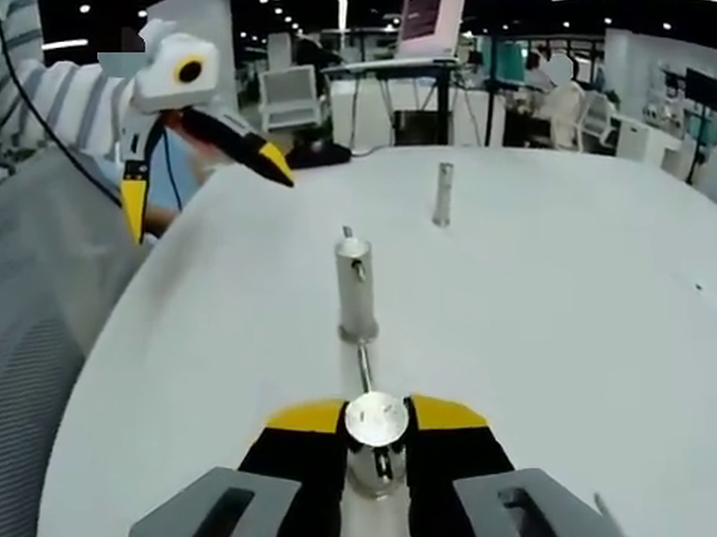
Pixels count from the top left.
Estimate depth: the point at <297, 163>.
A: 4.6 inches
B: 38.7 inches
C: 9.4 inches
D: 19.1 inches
D
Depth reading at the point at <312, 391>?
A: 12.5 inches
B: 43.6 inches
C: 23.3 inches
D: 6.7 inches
D
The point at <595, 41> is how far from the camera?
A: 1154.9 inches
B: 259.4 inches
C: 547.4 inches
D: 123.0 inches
D
